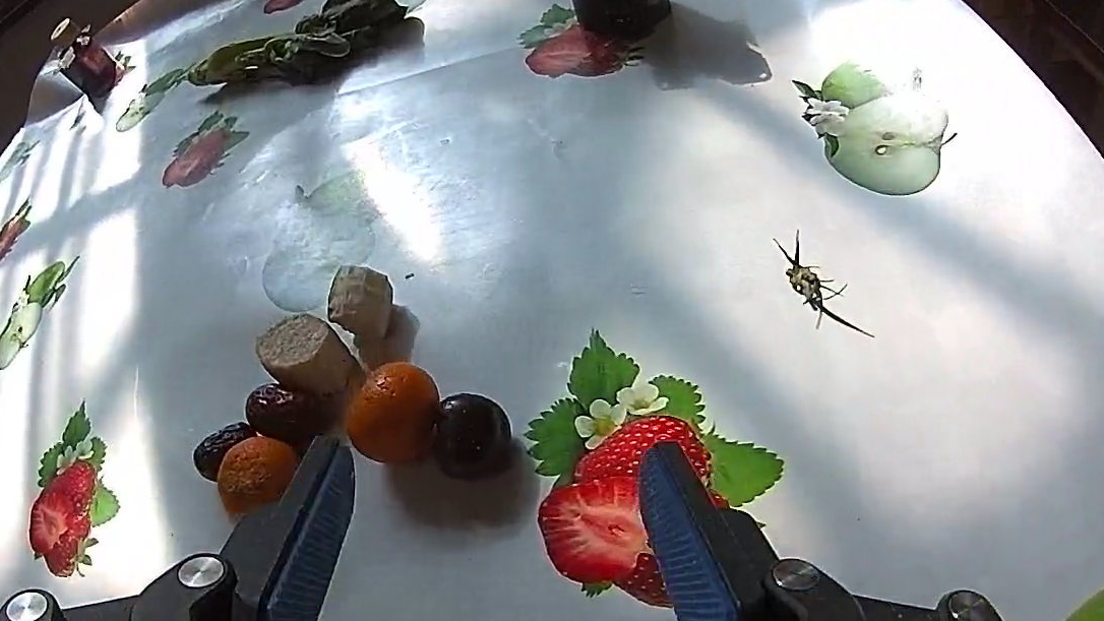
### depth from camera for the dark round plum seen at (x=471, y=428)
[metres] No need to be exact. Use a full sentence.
From the lens, the dark round plum seen at (x=471, y=428) is about 0.19 m away.

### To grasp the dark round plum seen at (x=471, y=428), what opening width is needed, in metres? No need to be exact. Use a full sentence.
To grasp the dark round plum seen at (x=471, y=428), the gripper must open about 0.02 m.

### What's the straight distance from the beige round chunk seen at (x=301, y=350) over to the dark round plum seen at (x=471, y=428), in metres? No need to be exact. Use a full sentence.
Measured point to point, the beige round chunk seen at (x=301, y=350) and the dark round plum seen at (x=471, y=428) are 0.08 m apart.

